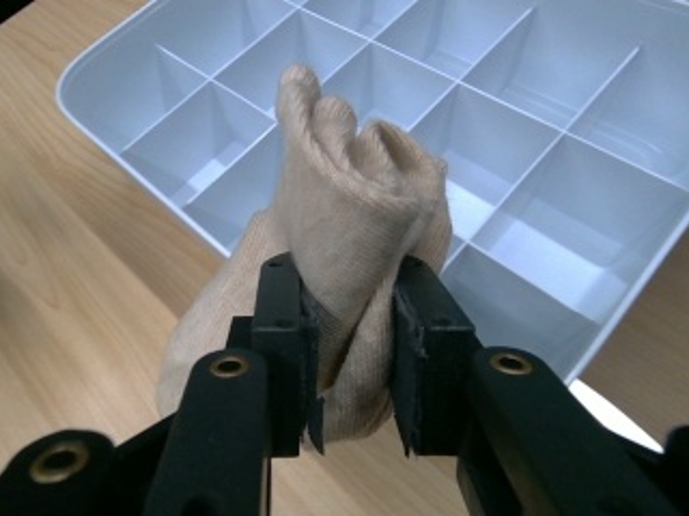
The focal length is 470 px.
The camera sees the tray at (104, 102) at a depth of 291 mm.
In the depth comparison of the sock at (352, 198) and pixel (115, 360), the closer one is the sock at (352, 198).
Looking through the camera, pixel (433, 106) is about 257 mm away.
